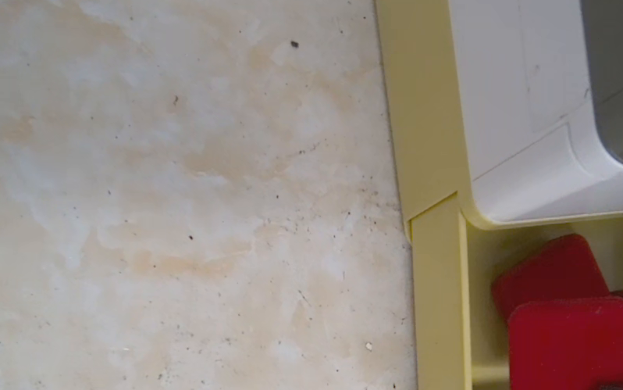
<question>the depth at the surface at column 208, row 44? Reply in plain English.</question>
<answer>Seen from the camera, the surface at column 208, row 44 lies at a depth of 30.1 cm.</answer>
<question>the depth at the surface at column 50, row 84? Reply in plain English.</question>
<answer>Seen from the camera, the surface at column 50, row 84 lies at a depth of 27.5 cm.</answer>
<question>the depth at the surface at column 564, row 72? Reply in plain English.</question>
<answer>Seen from the camera, the surface at column 564, row 72 lies at a depth of 18.0 cm.</answer>
